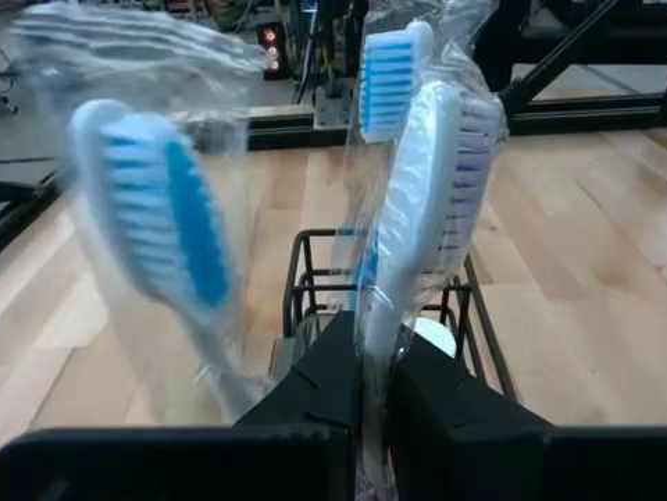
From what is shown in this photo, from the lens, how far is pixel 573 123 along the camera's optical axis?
0.581 m

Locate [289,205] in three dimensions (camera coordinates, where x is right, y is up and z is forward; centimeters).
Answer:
(-4.7, 4.8, 47.8)

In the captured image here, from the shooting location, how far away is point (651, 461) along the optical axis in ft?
0.118

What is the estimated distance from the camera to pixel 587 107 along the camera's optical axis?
1.977 ft

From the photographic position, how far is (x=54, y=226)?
0.479 metres

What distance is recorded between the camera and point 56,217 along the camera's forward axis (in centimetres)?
49.1

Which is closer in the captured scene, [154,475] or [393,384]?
[154,475]

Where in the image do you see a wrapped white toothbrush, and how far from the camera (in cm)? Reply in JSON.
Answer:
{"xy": [423, 209], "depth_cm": 7.4}

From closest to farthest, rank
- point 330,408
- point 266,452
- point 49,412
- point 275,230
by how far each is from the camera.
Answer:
1. point 266,452
2. point 330,408
3. point 49,412
4. point 275,230

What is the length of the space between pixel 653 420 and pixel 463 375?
0.801ft

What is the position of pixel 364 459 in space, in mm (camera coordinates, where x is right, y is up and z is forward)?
(6, -39, 84)

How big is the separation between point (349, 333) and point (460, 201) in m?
0.035

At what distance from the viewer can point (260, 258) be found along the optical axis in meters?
0.408

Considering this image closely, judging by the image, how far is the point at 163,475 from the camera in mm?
36

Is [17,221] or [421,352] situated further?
[17,221]

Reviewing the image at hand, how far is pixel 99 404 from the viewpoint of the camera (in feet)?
0.920

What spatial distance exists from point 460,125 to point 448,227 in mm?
17

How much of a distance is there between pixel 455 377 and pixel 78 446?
0.180 ft
